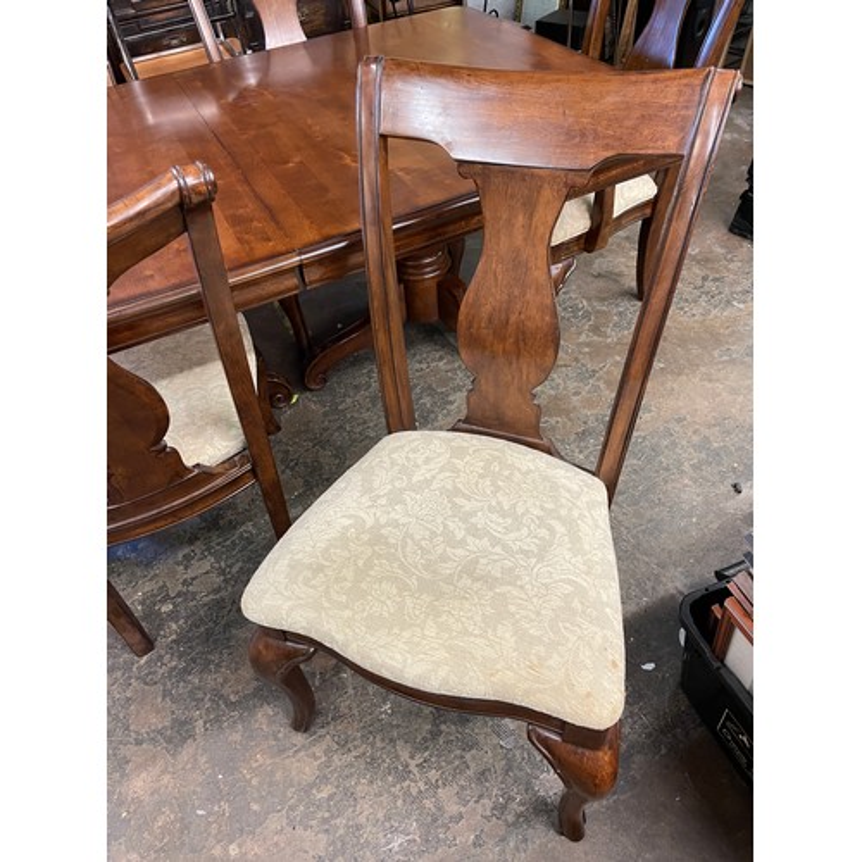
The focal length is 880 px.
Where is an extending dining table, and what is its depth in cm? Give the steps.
Position in the image: (300, 166)
Edge pixels: (111, 290), (583, 56)
Size in pixels = sqrt((583 - 111)^2 + (290 - 56)^2) = 527 px
True size ≈ 106.5 cm
Distance from the camera = focal length * true size / size in pixels = 880 * 106.5 / 527 = 177.8 cm
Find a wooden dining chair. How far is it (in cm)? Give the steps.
Position in the image: (490, 492)
Edge pixels: (442, 705), (559, 78)
Size in pixels = sqrt((559 - 442)^2 + (705 - 78)^2) = 638 px
True size ≈ 96.3 cm
Distance from the camera = focal length * true size / size in pixels = 880 * 96.3 / 638 = 132.8 cm
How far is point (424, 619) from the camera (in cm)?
126.7
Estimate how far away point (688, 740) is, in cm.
165.5
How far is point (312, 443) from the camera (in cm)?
227.6
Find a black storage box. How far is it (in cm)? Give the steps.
Position in the image: (716, 681)
Edge pixels: (690, 593), (749, 783)
Size in pixels = sqrt((749 - 690)^2 + (783 - 593)^2) = 199 px
True size ≈ 35.8 cm
Distance from the camera = focal length * true size / size in pixels = 880 * 35.8 / 199 = 158.3 cm
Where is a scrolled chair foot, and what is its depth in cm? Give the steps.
Position in the image: (580, 769)
Edge pixels: (574, 728), (580, 840)
Size in pixels = sqrt((580 - 574)^2 + (840 - 728)^2) = 112 px
True size ≈ 16.1 cm
Distance from the camera = focal length * true size / size in pixels = 880 * 16.1 / 112 = 126.5 cm
